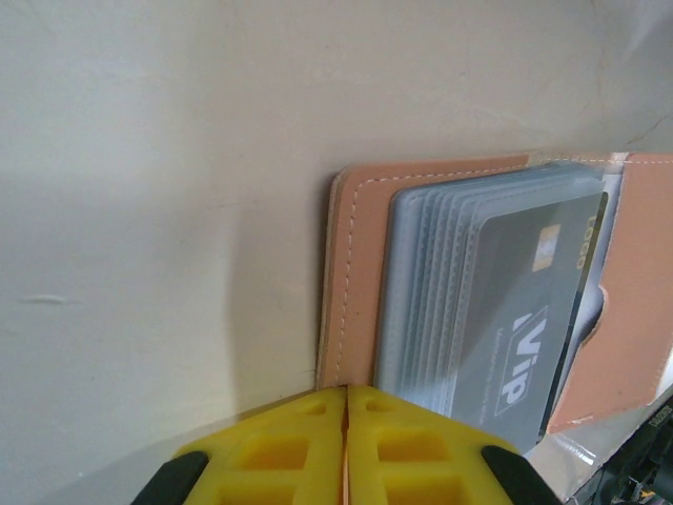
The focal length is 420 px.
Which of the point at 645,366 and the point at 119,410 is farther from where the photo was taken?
the point at 645,366

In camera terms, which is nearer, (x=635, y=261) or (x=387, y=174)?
(x=387, y=174)

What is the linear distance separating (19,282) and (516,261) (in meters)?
0.092

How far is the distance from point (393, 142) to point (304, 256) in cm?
2.8

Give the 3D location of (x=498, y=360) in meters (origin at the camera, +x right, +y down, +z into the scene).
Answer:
(0.041, 0.027, 0.104)

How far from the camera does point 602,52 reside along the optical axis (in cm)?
11.6

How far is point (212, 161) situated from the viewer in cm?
6.0

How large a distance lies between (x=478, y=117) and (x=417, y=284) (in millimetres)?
41

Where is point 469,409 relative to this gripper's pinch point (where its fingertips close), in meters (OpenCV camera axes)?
(0.032, 0.005, 0.011)

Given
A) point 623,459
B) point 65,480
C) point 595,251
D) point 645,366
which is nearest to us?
point 65,480

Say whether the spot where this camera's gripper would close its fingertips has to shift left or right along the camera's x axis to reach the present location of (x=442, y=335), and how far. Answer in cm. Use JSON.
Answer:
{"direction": "right", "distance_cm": 2.1}

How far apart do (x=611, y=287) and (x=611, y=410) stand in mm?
60

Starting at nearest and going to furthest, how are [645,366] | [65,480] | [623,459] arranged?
[65,480]
[645,366]
[623,459]

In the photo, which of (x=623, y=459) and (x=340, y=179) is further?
(x=623, y=459)

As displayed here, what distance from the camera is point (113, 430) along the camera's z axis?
6.4 centimetres

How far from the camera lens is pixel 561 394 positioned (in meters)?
0.141

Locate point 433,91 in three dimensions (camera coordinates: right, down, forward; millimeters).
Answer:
(19, -32, 82)

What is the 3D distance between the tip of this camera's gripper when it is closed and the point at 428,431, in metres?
0.028

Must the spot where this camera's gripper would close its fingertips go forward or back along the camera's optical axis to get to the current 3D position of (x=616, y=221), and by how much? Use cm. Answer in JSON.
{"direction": "forward", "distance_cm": 2.8}

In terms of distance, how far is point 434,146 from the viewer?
3.44 inches

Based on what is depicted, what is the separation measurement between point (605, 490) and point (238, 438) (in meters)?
0.376

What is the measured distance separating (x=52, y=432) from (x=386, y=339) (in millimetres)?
58

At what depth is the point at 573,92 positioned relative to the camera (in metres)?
0.114

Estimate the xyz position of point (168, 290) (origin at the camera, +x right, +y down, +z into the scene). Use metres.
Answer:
(-0.026, 0.006, 0.063)

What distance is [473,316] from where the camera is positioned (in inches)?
3.63

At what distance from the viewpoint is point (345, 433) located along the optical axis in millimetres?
76

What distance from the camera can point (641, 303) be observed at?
14.2cm
